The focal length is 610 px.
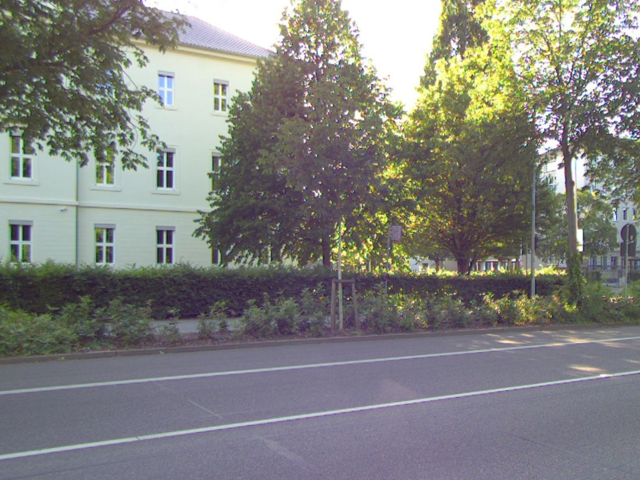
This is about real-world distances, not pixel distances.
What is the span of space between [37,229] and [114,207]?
381cm

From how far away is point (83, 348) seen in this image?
11418 millimetres

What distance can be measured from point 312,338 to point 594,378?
689cm

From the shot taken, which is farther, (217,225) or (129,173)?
(129,173)

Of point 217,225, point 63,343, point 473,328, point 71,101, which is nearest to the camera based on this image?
point 71,101

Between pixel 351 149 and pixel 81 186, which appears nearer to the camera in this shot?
pixel 351 149

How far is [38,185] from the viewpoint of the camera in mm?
30424

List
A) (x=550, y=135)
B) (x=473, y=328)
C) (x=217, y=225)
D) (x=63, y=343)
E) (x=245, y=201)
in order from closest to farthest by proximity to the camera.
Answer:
1. (x=63, y=343)
2. (x=473, y=328)
3. (x=550, y=135)
4. (x=245, y=201)
5. (x=217, y=225)

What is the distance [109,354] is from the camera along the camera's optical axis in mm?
11090

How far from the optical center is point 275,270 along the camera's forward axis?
20325mm

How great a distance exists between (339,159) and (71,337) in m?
6.92

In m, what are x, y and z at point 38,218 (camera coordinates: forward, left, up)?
(30.38, 13.51, 0.98)

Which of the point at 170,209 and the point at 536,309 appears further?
the point at 170,209

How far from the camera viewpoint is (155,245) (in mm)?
40838

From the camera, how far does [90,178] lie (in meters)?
31.9

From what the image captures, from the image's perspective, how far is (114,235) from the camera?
106 ft

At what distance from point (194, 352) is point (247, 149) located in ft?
41.9

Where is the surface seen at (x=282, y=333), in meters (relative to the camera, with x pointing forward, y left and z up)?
(13.72, 0.82, -2.01)

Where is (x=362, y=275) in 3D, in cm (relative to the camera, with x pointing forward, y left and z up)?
(2168, -151, -122)

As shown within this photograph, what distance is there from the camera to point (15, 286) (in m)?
16.6

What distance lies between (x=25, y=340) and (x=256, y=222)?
11874 millimetres

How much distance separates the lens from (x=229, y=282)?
19400 millimetres

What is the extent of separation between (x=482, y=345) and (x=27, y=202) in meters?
25.4
